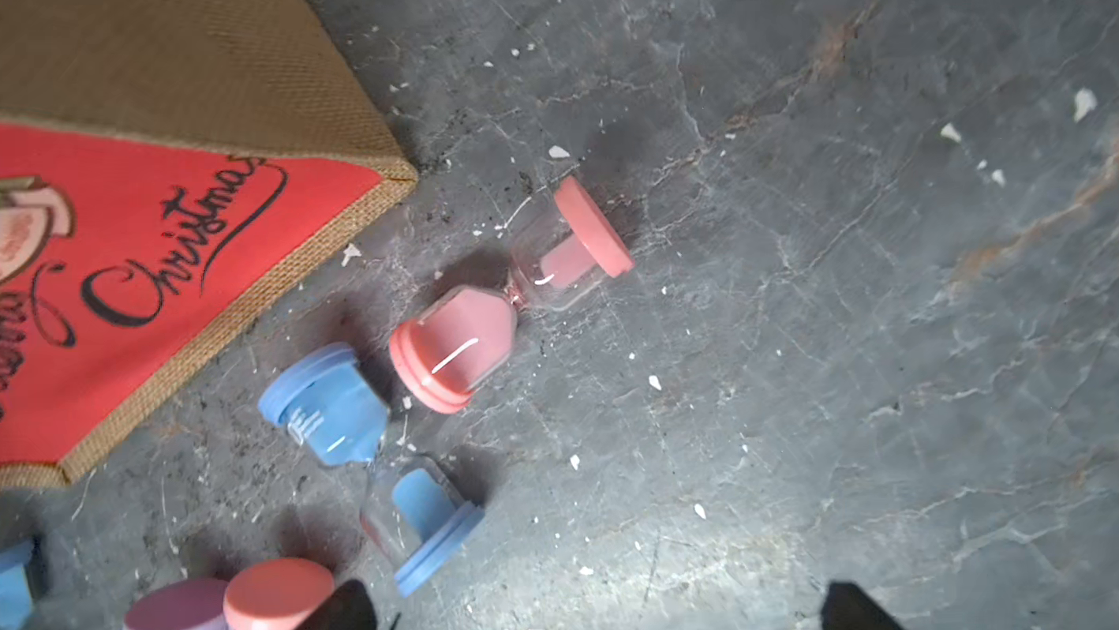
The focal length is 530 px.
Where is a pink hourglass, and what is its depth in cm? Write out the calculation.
Location: (436, 352)
Endpoints: (404, 381), (605, 214)
Apparent span = √((605 − 404)² + (381 − 214)²) = 261 px
Actual span ≈ 10.1 cm
Depth = focal length × actual span ÷ apparent span = 530 × 10.1 ÷ 261 = 20.5 cm
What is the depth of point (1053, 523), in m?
0.217
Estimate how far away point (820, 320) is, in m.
0.227
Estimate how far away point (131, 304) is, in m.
0.233
